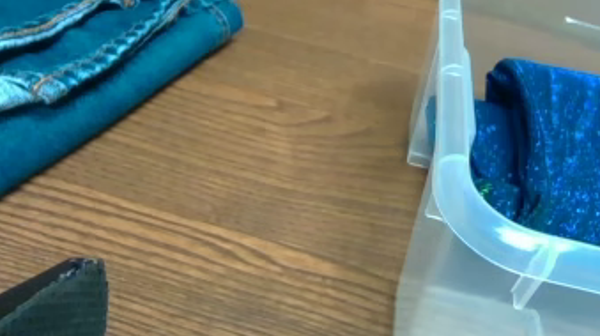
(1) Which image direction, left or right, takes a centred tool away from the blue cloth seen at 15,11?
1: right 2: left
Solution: 1
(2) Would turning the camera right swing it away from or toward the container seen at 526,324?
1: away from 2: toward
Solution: 2
